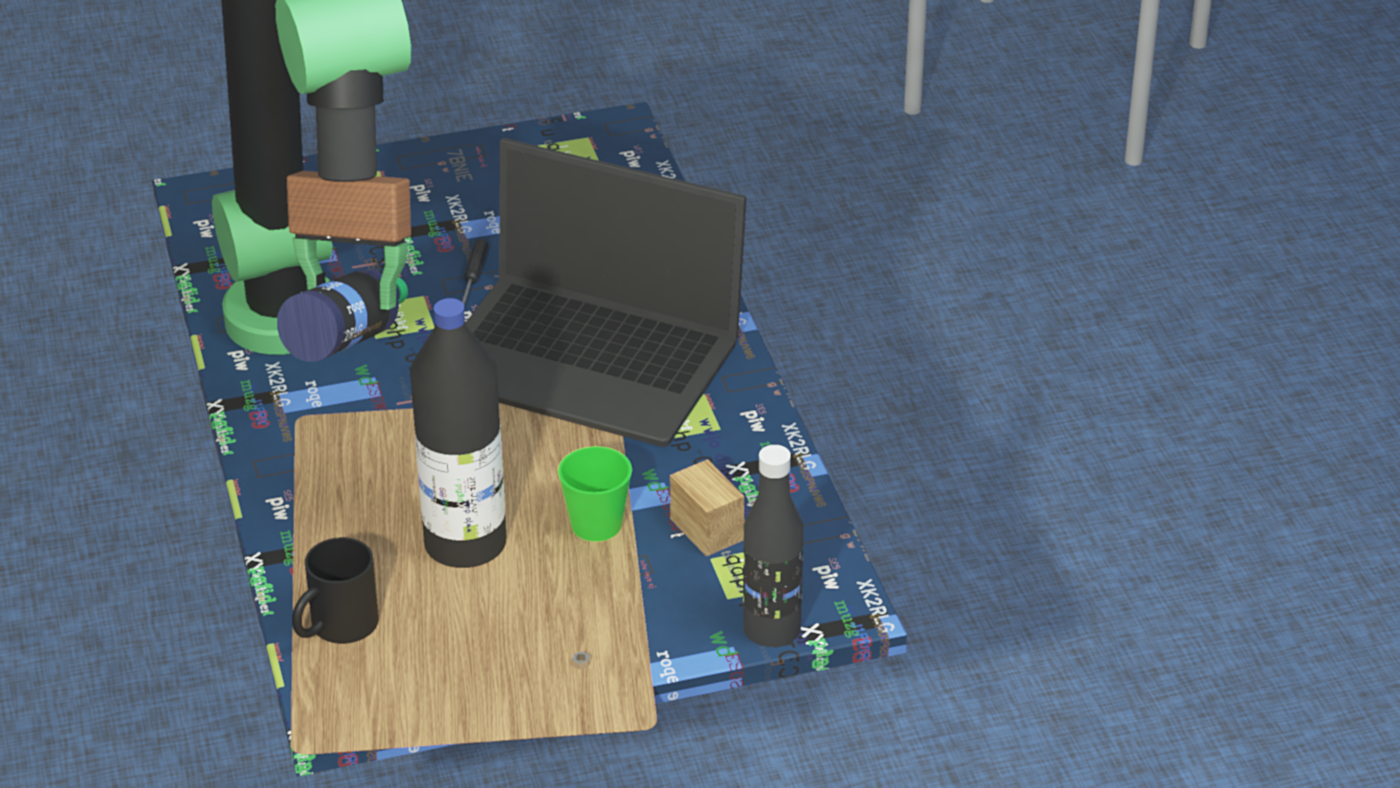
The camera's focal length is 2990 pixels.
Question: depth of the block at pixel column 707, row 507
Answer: 10.2 feet

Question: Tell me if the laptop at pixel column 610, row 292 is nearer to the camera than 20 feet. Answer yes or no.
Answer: yes

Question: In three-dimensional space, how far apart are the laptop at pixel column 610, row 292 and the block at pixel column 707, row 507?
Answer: 1.4 feet

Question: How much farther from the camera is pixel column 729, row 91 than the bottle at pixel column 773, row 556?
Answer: 6.7 feet

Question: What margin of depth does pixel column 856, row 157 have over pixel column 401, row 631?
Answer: 5.8 feet

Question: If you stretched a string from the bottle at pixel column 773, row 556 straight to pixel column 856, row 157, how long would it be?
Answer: 6.4 feet

